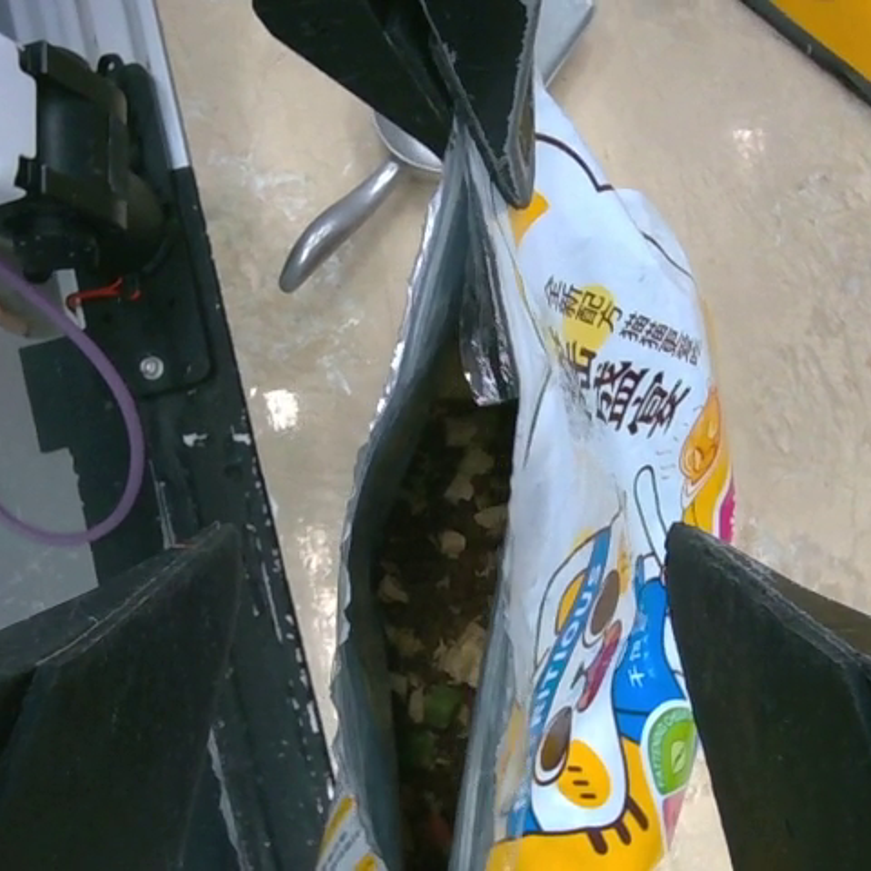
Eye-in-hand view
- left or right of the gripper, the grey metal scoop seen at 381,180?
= left
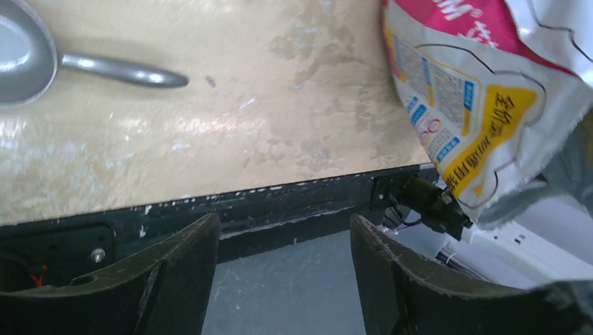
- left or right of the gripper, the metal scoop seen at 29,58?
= left
